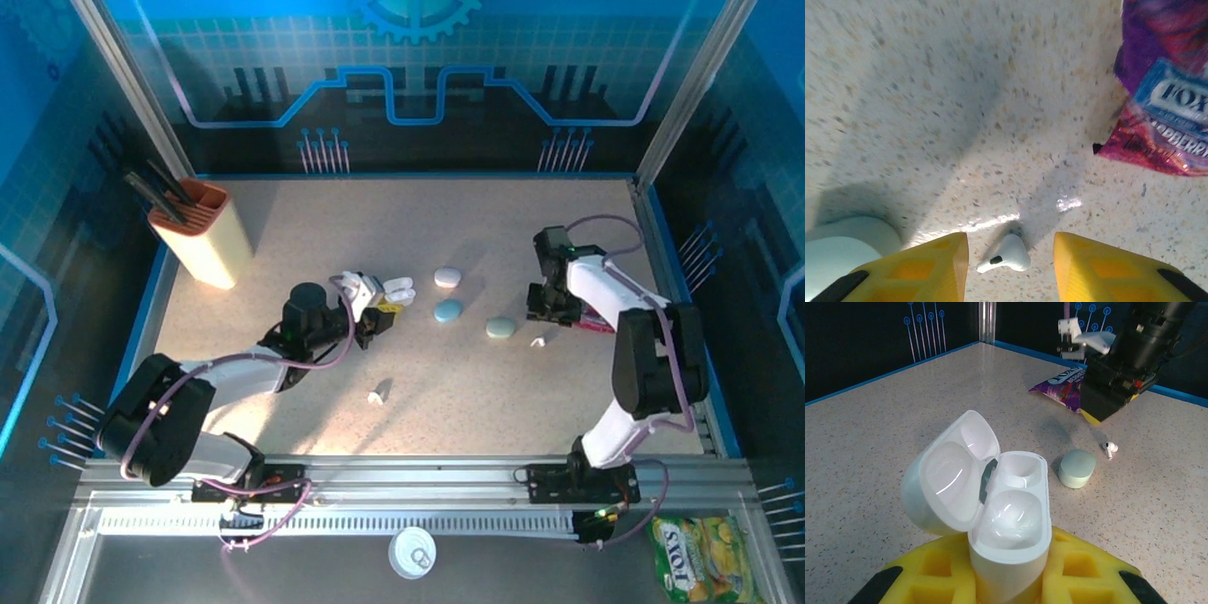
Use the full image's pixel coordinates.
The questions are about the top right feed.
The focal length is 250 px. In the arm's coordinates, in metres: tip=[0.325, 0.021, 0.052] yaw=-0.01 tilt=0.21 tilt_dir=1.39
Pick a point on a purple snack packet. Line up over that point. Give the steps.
Purple snack packet: pixel (1164, 107)
Spot straight below the gripper: (1007, 198)
Gap right in the picture: about 0.060 m
Gap up in the picture: about 0.050 m
Picture right, in the arm's axes = (cos(yaw), sin(yaw)) = (cos(-0.01), sin(-0.01)) = (1.000, -0.010)
Picture up, in the arm's axes = (-sin(yaw), cos(yaw)) = (0.010, 1.000)
Move = gap right * picture right + gap up * picture up = 0.060 * (1.000, -0.010) + 0.050 * (0.010, 1.000) = (0.060, 0.049) m
Goal = tip + move = (0.325, 0.021) + (0.060, 0.049) = (0.385, 0.070) m
Length of the move = sqrt(0.060^2 + 0.049^2) = 0.077 m
Lined up before the move (within 0.02 m)? 0.077 >= 0.02, so no
